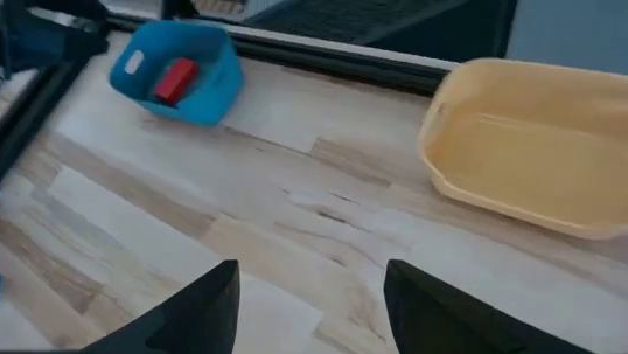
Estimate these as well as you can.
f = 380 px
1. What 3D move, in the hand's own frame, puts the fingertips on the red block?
Left 6 inches, up 2 inches and forward 16 inches
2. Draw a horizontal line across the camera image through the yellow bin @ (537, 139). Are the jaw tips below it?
Yes
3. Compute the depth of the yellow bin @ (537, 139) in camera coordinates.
12 inches
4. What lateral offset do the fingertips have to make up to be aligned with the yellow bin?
Right 8 inches
